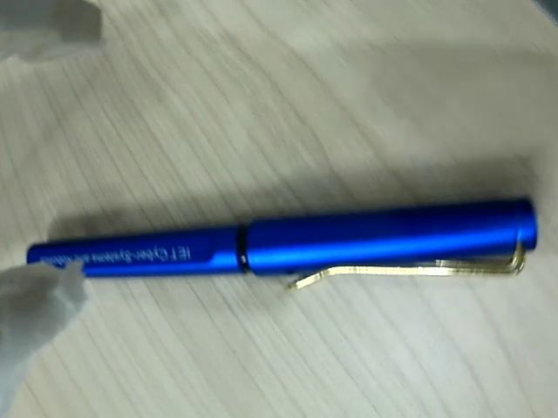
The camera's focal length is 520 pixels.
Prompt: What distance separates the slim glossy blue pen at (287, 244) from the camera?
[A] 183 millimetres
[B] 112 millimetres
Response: [B] 112 millimetres

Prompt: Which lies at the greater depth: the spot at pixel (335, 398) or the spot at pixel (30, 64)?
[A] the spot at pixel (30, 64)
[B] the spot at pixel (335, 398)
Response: [A] the spot at pixel (30, 64)

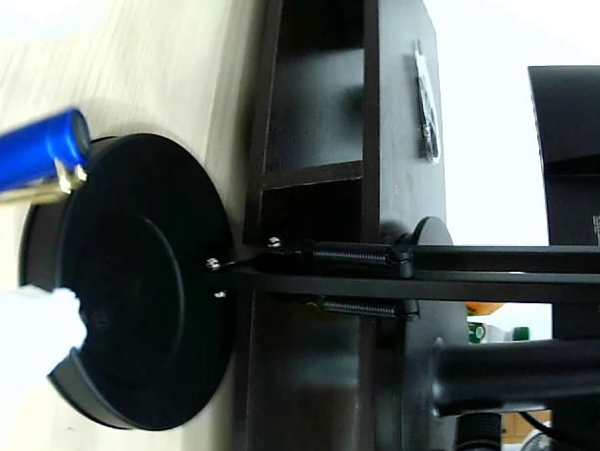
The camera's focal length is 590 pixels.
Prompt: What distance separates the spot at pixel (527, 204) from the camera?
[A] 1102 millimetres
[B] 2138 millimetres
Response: [A] 1102 millimetres

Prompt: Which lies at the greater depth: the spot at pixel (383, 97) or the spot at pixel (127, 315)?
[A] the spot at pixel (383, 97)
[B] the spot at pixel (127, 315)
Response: [A] the spot at pixel (383, 97)

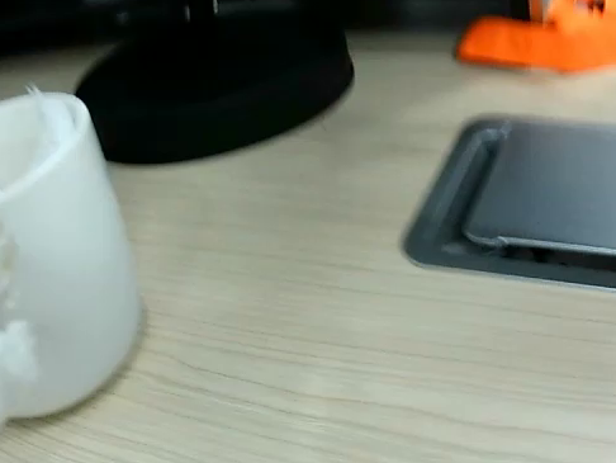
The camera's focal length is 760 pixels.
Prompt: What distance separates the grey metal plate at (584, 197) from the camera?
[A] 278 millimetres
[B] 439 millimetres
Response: [A] 278 millimetres

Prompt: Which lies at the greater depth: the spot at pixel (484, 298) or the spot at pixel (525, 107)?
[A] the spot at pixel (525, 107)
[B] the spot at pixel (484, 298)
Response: [A] the spot at pixel (525, 107)

